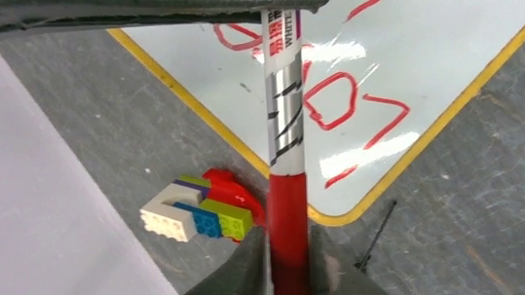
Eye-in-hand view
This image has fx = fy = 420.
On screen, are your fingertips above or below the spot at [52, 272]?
above
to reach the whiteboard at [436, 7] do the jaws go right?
yes
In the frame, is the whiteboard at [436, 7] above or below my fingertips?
above
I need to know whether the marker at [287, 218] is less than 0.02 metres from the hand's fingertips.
no
